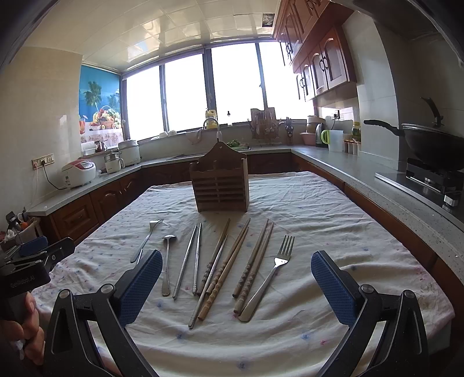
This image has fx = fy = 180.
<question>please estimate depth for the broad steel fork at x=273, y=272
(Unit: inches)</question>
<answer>9.7 in</answer>
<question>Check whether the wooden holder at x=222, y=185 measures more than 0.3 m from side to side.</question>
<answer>no</answer>
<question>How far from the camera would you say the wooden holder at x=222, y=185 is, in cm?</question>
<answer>45.9 cm</answer>
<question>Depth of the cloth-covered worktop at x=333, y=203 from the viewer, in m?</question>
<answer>0.440 m</answer>
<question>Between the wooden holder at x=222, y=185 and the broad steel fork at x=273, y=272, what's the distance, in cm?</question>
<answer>27.2 cm</answer>
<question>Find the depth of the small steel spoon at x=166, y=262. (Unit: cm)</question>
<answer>29.1 cm</answer>
